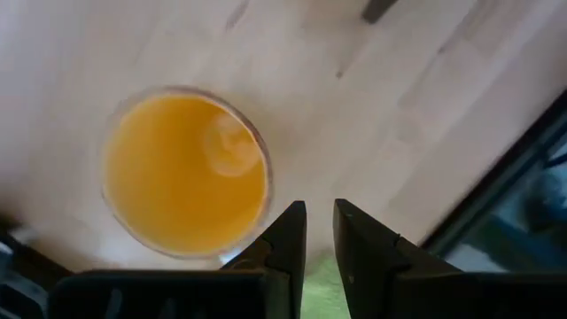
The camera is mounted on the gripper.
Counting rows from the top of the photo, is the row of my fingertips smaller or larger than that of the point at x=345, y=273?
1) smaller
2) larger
1) smaller
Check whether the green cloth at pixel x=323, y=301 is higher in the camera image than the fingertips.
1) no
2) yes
1) no
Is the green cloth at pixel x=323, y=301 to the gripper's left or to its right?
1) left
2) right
2) right
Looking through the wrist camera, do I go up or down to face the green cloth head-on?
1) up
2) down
2) down
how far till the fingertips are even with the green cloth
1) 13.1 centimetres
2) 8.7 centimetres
2) 8.7 centimetres
